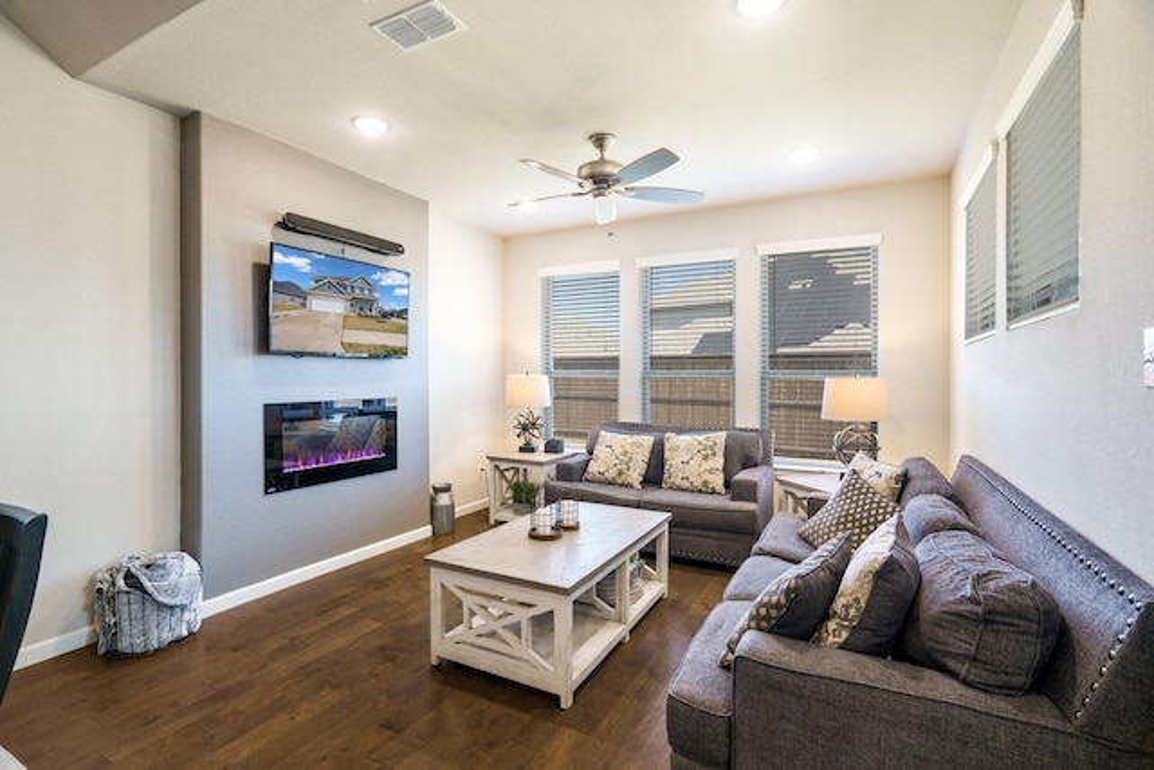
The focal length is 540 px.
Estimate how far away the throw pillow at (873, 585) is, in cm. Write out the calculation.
Endpoints: (900, 514), (837, 649)
Actual size ≈ 39.9 cm
Apparent size = sqrt((900 - 837)^2 + (649 - 514)^2) = 149 px
Depth = focal length * actual size / apparent size = 540 * 39.9 / 149 = 144.6 cm
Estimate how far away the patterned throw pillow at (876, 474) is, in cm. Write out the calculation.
Endpoints: (852, 458), (902, 486)
Actual size ≈ 30.3 cm
Apparent size = sqrt((902 - 852)^2 + (486 - 458)^2) = 57 px
Depth = focal length * actual size / apparent size = 540 * 30.3 / 57 = 287.1 cm
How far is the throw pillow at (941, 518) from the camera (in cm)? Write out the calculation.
Endpoints: (908, 540), (979, 530)
Actual size ≈ 27.2 cm
Apparent size = sqrt((979 - 908)^2 + (540 - 530)^2) = 72 px
Depth = focal length * actual size / apparent size = 540 * 27.2 / 72 = 204.0 cm
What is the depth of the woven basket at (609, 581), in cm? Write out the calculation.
Endpoints: (597, 596), (644, 568)
Actual size ≈ 30.0 cm
Apparent size = sqrt((644 - 597)^2 + (596 - 568)^2) = 55 px
Depth = focal length * actual size / apparent size = 540 * 30.0 / 55 = 294.5 cm
